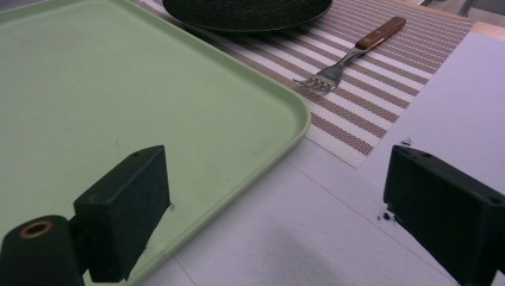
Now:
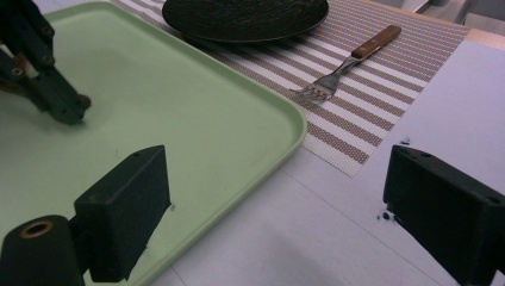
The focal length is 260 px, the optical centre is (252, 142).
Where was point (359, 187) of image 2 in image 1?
[363, 179]
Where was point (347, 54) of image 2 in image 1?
[351, 45]
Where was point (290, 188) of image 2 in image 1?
[293, 179]
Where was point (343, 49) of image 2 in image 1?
[347, 41]
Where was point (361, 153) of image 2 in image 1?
[365, 144]
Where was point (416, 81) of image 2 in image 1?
[421, 73]
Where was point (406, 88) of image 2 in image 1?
[411, 80]
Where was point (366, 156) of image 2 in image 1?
[370, 148]
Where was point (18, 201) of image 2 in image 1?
[17, 191]
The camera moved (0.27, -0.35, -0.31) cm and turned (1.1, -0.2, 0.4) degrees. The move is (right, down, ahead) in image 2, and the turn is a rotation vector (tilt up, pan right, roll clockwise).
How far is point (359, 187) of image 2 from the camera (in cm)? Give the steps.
Same point in image 1: (363, 179)
Lens distortion: small
Without the rotation = (363, 179) rotated by (-1.1, 0.2, -0.4) degrees = (365, 183)
Shift in x = 365 - 359 = 6 px, too small to triangulate
Estimated depth: about 17.8 cm
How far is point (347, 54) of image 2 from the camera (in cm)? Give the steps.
Same point in image 1: (351, 45)
Lens distortion: small
Without the rotation = (351, 45) rotated by (-1.1, 0.2, -0.4) degrees = (351, 50)
Shift in x = 351 - 347 = 4 px, too small to triangulate
Estimated depth: about 28.9 cm
